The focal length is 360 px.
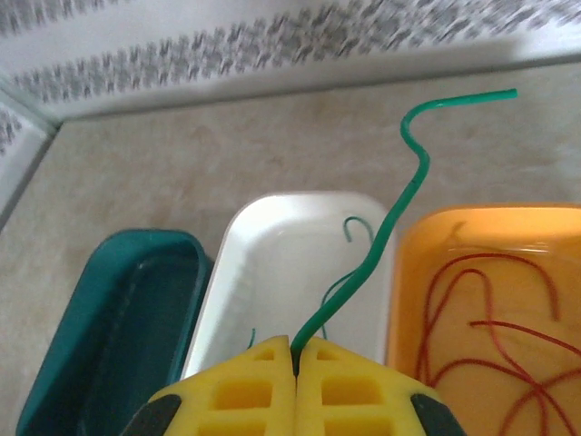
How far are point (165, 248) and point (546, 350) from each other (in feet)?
1.249

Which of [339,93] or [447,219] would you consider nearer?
[447,219]

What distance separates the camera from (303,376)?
2.76 inches

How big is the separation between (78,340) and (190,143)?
0.992ft

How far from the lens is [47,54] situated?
56.8 centimetres

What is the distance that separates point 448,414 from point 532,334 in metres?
0.253

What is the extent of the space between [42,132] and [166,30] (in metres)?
0.436

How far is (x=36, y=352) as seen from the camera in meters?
0.461

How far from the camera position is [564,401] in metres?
0.252

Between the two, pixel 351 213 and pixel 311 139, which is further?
pixel 311 139

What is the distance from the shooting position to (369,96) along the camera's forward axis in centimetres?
45.1

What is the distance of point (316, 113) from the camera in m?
0.471

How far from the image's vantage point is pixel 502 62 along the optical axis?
40.4cm

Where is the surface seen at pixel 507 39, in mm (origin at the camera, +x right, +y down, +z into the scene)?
(235, -197, 382)

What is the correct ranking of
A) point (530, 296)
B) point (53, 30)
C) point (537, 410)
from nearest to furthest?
1. point (537, 410)
2. point (530, 296)
3. point (53, 30)

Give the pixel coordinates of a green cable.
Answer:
(390, 222)

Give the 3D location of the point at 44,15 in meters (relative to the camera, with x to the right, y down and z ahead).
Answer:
(-0.346, -0.289, 0.496)

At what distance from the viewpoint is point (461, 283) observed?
31.1 centimetres

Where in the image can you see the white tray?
(272,259)
